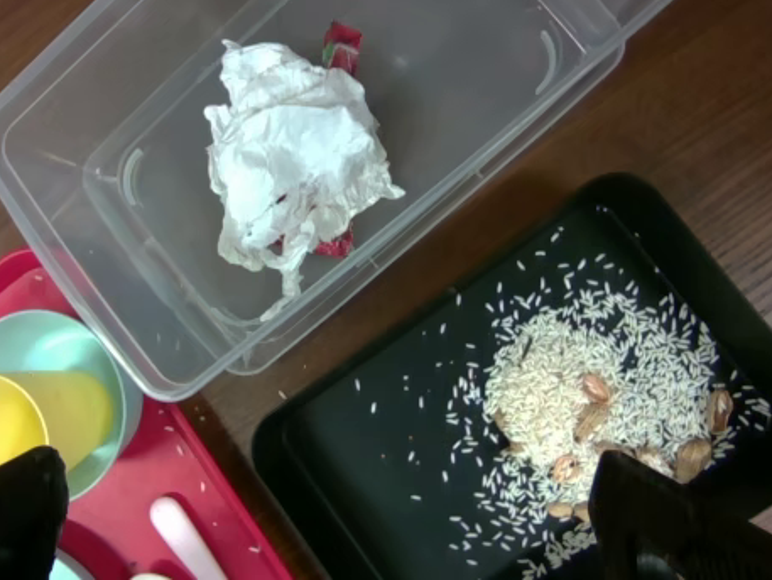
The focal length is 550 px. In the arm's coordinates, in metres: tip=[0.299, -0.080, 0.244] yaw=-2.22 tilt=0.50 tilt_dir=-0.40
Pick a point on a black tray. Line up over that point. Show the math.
Black tray: pixel (342, 479)
Going straight down, the gripper lands at: (383, 350)
Error right in the picture ≈ -0.026 m
Error up in the picture ≈ -0.083 m
Picture right, in the arm's axes = (cos(yaw), sin(yaw)) = (cos(-2.22), sin(-2.22)) = (-0.605, -0.797)
Picture up, in the arm's axes = (-sin(yaw), cos(yaw)) = (0.797, -0.605)
Move = error right × picture right + error up × picture up = -0.026 × (-0.605, -0.797) + (-0.083) × (0.797, -0.605) = (-0.050, 0.071) m
Target = tip + move = (0.299, -0.080) + (-0.050, 0.071) = (0.249, -0.009) m
Length of the move = √((-0.050)² + 0.071²) = 0.087 m
Lined up before the move (within 0.02 m)? 0.087 ≥ 0.02, so no
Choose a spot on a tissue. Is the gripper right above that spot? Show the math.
Tissue: pixel (296, 151)
Going straight down, the gripper lands at: (383, 350)
Error right in the picture ≈ -0.047 m
Error up in the picture ≈ 0.116 m
Picture right, in the arm's axes = (cos(yaw), sin(yaw)) = (cos(-2.22), sin(-2.22)) = (-0.605, -0.797)
Picture up, in the arm's axes = (-sin(yaw), cos(yaw)) = (0.797, -0.605)
Move = error right × picture right + error up × picture up = -0.047 × (-0.605, -0.797) + 0.116 × (0.797, -0.605) = (0.121, -0.033) m
Target = tip + move = (0.299, -0.080) + (0.121, -0.033) = (0.420, -0.113) m
Length of the move = √(0.121² + (-0.033)²) = 0.125 m
Lined up (within 0.02 m)? 0.125 ≥ 0.02, so no
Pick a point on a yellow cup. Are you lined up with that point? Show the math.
Yellow cup: pixel (4, 413)
Going straight down, the gripper lands at: (383, 350)
Error right in the picture ≈ -0.222 m
Error up in the picture ≈ -0.037 m
Picture right, in the arm's axes = (cos(yaw), sin(yaw)) = (cos(-2.22), sin(-2.22)) = (-0.605, -0.797)
Picture up, in the arm's axes = (-sin(yaw), cos(yaw)) = (0.797, -0.605)
Move = error right × picture right + error up × picture up = -0.222 × (-0.605, -0.797) + (-0.037) × (0.797, -0.605) = (0.105, 0.199) m
Target = tip + move = (0.299, -0.080) + (0.105, 0.199) = (0.404, 0.119) m
Length of the move = √(0.105² + 0.199²) = 0.225 m
Lined up (within 0.02 m)? 0.225 ≥ 0.02, so no
